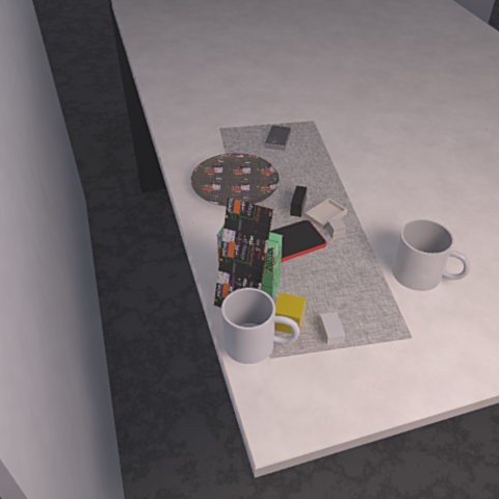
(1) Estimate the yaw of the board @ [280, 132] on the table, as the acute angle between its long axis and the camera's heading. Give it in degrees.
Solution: 14°
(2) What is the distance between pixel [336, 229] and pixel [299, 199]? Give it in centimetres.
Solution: 9.7 cm
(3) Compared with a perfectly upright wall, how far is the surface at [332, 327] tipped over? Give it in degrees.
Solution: 89°
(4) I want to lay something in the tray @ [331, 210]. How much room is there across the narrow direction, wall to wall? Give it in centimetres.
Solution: 4.1 cm
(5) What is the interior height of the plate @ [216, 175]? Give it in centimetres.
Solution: 0.9 cm
